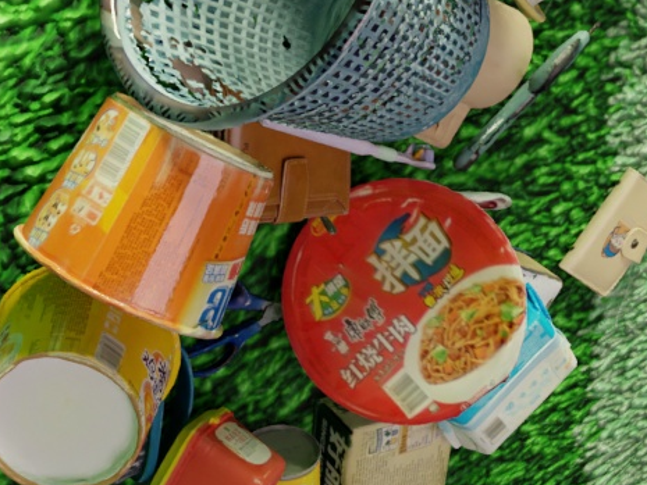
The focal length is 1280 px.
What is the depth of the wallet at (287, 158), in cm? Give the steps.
Opposite edges: (217, 132), (346, 210)
Real size across the line of sight ~ 11.1 cm
Size in pixels = sqrt((346 - 217)**2 + (210 - 132)**2) = 151 px
Distance = focal length * real size / size in pixels = 1280 * 11.1 / 151 = 94.1 cm
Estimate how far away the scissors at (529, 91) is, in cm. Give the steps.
Opposite edges: (588, 30), (454, 168)
Real size across the line of sight ~ 15.3 cm
Size in pixels = sqrt((588 - 454)**2 + (168 - 30)**2) = 192 px
Distance = focal length * real size / size in pixels = 1280 * 15.3 / 192 = 102.0 cm
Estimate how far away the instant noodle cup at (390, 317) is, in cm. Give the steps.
Opposite edges: (403, 179), (403, 424)
Real size across the line of sight ~ 19.5 cm
Size in pixels = 424 - 179 = 245 px
Distance = focal length * real size / size in pixels = 1280 * 19.5 / 245 = 101.9 cm
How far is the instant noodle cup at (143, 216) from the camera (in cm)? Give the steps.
Opposite edges: (15, 229), (221, 327)
Real size across the line of sight ~ 14.8 cm
Size in pixels = sqrt((221 - 15)**2 + (327 - 229)**2) = 228 px
Distance = focal length * real size / size in pixels = 1280 * 14.8 / 228 = 83.1 cm
